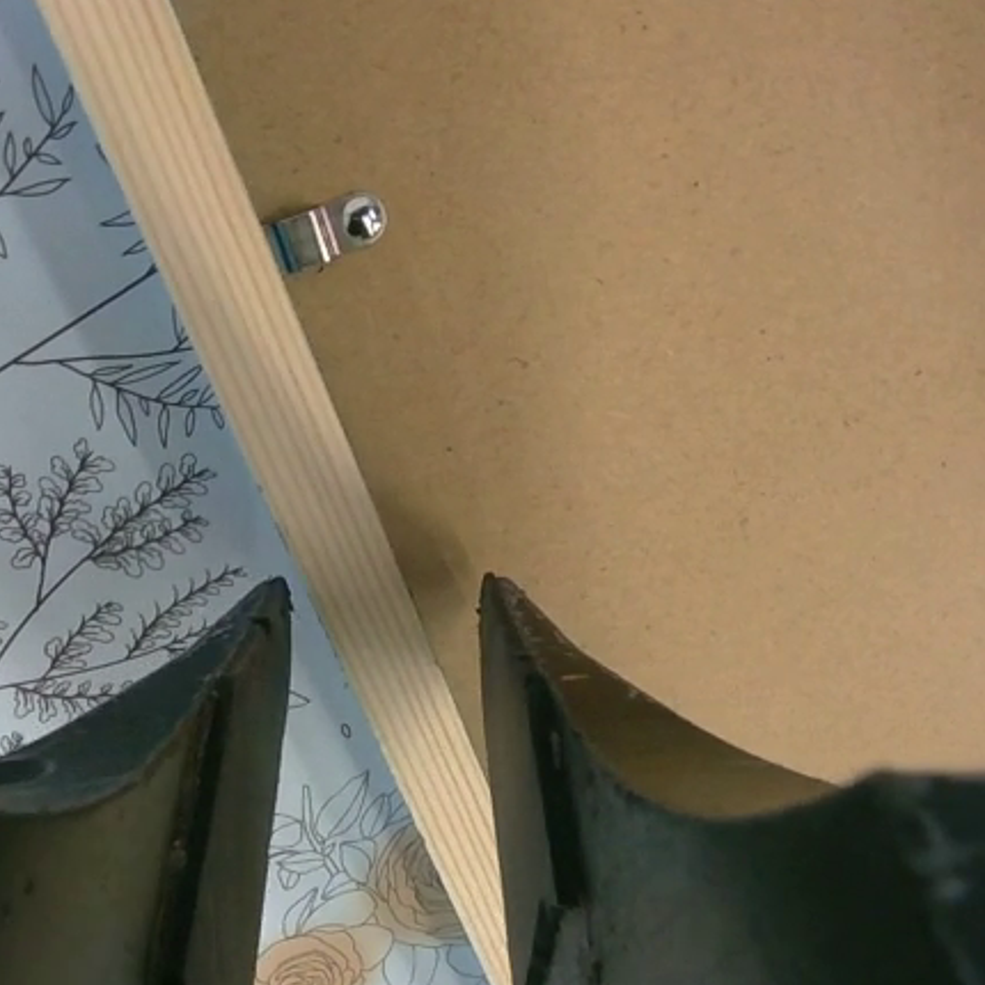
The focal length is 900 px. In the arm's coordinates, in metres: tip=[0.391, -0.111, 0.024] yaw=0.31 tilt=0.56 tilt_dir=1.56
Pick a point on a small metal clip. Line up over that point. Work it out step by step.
Small metal clip: pixel (305, 241)
Going straight down, the gripper lands at: (381, 604)
Gap right in the image ~ -0.011 m
Gap up in the image ~ 0.058 m
Image right, in the arm's axes = (cos(yaw), sin(yaw)) = (cos(0.31), sin(0.31)) = (0.952, 0.305)
Image up, in the arm's axes = (-sin(yaw), cos(yaw)) = (-0.305, 0.952)
Move = gap right * image right + gap up * image up = -0.011 * (0.952, 0.305) + 0.058 * (-0.305, 0.952) = (-0.028, 0.052) m
New position = tip + move = (0.391, -0.111) + (-0.028, 0.052) = (0.363, -0.059) m
Distance to move = sqrt((-0.028)**2 + 0.052**2) = 0.059 m
Lined up before the move (within 0.02 m)? 0.059 >= 0.02, so no
